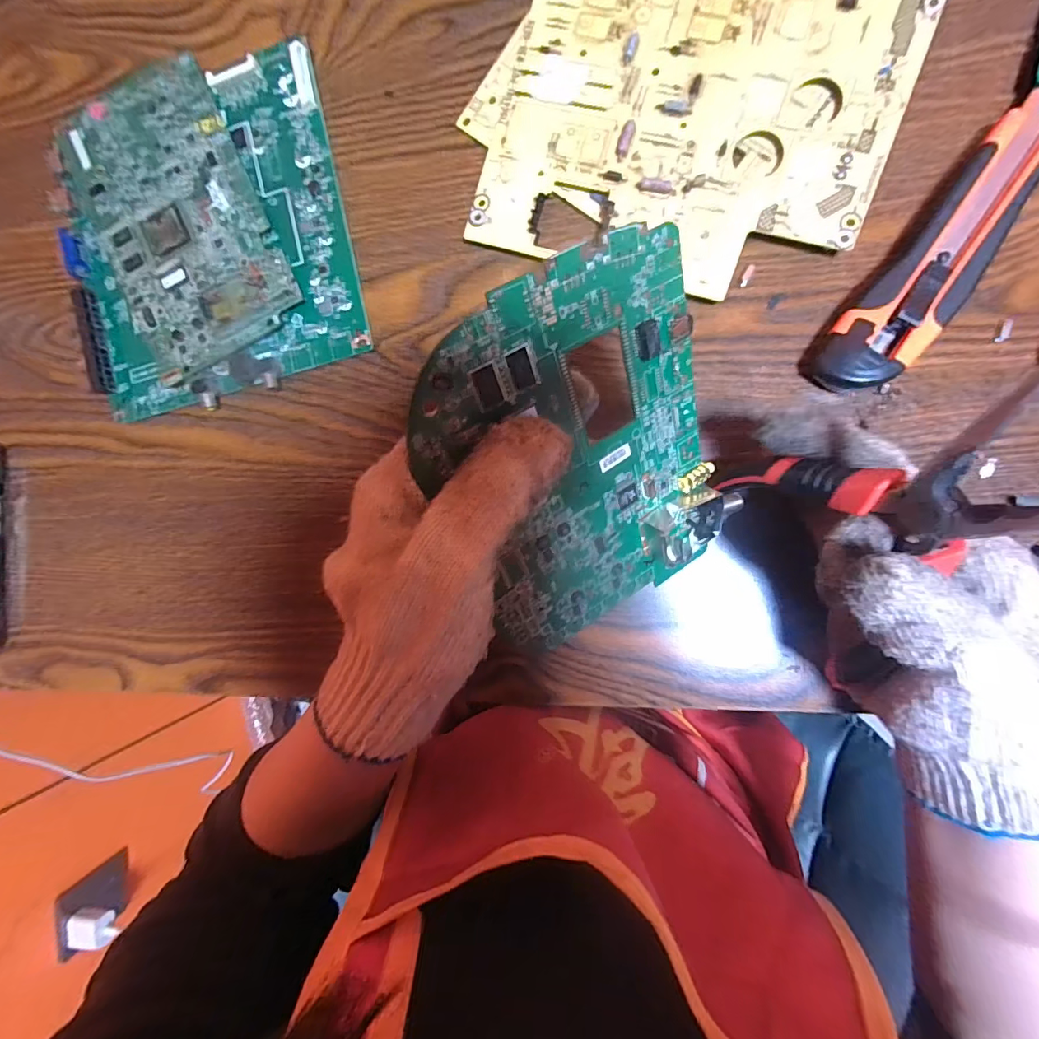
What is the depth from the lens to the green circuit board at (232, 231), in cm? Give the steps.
Edge pixels: (163, 62), (237, 392)
Physical span across the view: about 20.1 cm
Span in the image = sqrt((237 - 163)^2 + (392 - 62)^2) = 338 px
Focal length: about 480 px
Depth = focal length * physical span / span in the image = 480 * 20.1 / 338 = 28.5 cm
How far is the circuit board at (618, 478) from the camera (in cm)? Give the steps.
Edge pixels: (411, 473), (691, 316)
Physical span across the view: about 12.8 cm
Span in the image = sqrt((691 - 411)^2 + (473 - 316)^2) = 321 px
Depth = focal length * physical span / span in the image = 480 * 12.8 / 321 = 19.1 cm
